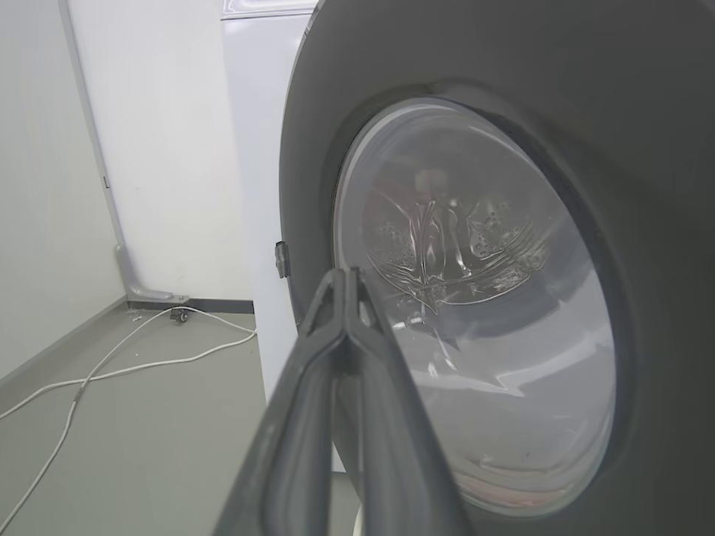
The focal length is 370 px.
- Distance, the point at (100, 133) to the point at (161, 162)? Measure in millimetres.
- 205 millimeters
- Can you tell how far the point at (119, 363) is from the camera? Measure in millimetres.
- 1023 millimeters
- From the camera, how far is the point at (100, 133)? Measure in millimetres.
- 1055 millimeters
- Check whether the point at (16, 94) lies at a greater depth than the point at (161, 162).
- No
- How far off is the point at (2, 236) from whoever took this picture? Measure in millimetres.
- 820 millimeters
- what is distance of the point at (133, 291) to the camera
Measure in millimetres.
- 1239 millimeters
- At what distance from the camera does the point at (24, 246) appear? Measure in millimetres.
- 876 millimeters
